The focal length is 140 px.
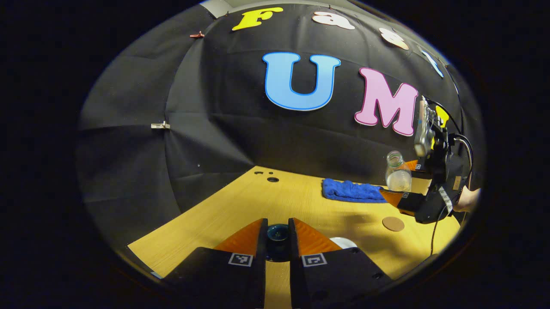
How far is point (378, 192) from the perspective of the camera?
457 millimetres

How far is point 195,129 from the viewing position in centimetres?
60.8

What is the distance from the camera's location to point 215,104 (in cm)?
61.1

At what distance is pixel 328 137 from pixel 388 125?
11.82 inches

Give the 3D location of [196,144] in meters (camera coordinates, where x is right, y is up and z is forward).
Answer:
(-0.413, 0.080, 0.627)

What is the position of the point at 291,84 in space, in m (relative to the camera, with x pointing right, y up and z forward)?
(0.069, 0.352, 0.500)

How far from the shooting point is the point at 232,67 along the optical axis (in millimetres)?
515

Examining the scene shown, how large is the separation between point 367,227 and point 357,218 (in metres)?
0.056

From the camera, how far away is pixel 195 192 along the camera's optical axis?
0.667 meters

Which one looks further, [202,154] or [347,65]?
[202,154]

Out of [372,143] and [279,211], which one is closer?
[279,211]

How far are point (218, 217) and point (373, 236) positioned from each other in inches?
17.08

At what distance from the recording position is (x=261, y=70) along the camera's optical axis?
49.8 centimetres

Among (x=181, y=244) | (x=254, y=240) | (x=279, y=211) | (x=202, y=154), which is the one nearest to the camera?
(x=254, y=240)

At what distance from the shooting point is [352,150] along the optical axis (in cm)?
55.7

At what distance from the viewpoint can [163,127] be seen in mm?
476

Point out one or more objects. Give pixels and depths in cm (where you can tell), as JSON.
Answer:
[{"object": "white teacup", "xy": [343, 242], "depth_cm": 20.9}, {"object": "round brown coaster", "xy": [393, 223]}, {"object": "wooden table", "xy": [240, 214], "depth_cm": 34.4}, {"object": "dark blue teacup lid", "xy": [277, 235], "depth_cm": 11.5}, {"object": "blue cloth", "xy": [352, 191], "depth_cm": 50.3}, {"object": "bottle", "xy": [398, 174]}]

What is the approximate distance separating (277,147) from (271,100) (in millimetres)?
250
